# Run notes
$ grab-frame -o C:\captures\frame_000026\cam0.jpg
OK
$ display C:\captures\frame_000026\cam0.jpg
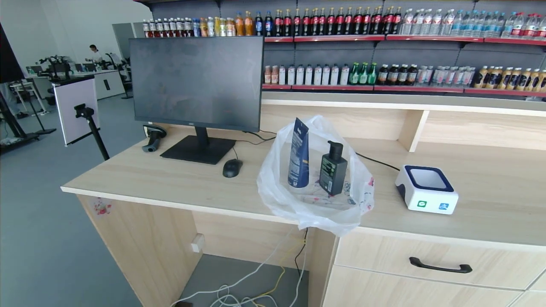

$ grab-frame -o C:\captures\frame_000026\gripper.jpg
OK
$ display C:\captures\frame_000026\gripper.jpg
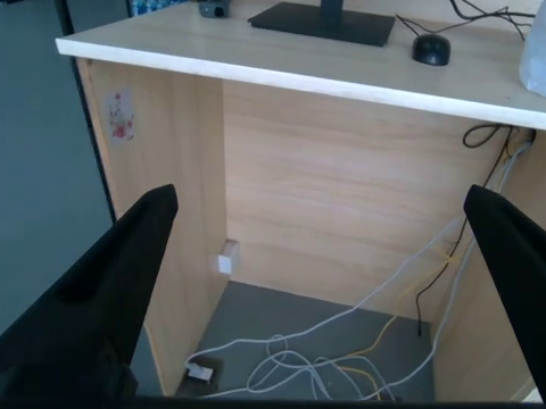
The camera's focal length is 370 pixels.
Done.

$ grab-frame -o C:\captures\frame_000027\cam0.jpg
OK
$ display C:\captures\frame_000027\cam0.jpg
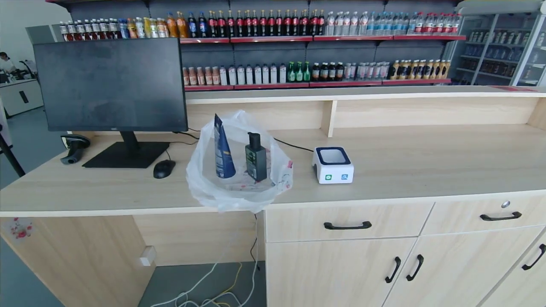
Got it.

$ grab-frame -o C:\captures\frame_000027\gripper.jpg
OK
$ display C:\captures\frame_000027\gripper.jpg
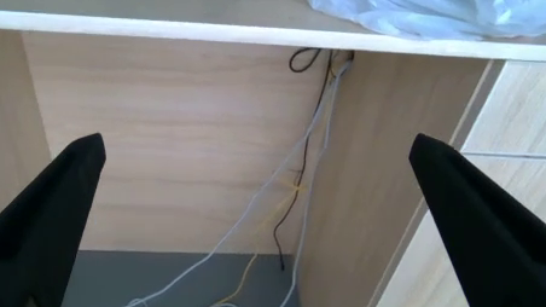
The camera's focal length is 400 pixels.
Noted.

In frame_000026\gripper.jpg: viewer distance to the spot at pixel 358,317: 47 inches.
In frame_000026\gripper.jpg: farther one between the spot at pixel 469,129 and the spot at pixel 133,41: The spot at pixel 469,129.
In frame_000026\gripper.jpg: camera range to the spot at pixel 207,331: 46 inches.
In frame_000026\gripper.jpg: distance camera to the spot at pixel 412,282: 45 inches.
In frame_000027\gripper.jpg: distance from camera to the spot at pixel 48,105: 35 inches.
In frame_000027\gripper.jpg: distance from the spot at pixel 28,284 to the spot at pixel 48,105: 38 inches.
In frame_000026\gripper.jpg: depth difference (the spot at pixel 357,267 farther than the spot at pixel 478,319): 11 inches.
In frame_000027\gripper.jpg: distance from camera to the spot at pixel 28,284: 3 inches.
